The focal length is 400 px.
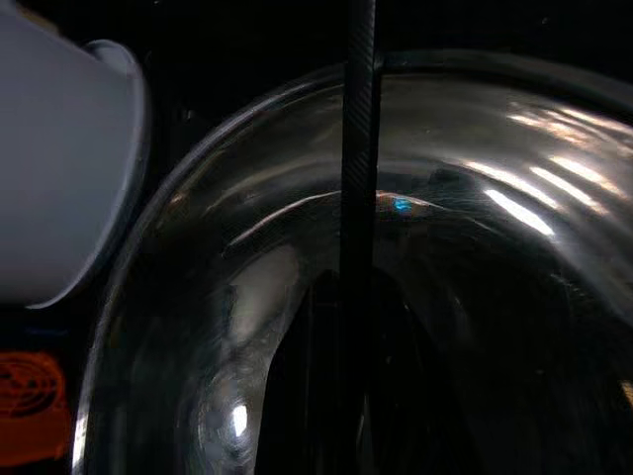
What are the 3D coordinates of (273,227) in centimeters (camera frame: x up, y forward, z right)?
(0.2, 14.0, -1.6)

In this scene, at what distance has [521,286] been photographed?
11.0 cm

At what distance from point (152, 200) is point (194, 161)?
0.065 ft

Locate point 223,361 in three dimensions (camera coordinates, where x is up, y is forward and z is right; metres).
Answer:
(-0.044, 0.140, -0.034)

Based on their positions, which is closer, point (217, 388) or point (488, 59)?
point (488, 59)

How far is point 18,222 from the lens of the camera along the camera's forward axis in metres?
0.240

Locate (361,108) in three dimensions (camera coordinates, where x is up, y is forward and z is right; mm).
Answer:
(23, 75, 8)

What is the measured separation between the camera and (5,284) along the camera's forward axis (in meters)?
0.266

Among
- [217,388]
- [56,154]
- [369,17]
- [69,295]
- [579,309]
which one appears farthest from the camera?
[69,295]

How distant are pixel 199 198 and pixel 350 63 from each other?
0.253 ft

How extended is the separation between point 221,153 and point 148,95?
210 millimetres

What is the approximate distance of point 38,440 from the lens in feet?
0.786

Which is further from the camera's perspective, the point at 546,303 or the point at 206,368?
the point at 206,368

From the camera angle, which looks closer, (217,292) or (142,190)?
(217,292)

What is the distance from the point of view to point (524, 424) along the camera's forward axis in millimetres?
102

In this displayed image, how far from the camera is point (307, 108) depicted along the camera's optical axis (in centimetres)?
12.1

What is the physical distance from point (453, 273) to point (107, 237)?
0.803ft

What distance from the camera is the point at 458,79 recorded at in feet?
0.296

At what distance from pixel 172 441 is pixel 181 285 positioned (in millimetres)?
52

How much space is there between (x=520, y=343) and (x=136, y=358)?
0.387 feet

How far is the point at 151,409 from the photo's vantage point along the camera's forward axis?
0.132m

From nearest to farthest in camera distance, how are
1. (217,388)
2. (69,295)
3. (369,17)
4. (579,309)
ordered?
(369,17), (579,309), (217,388), (69,295)

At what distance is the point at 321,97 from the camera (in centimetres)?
11.8
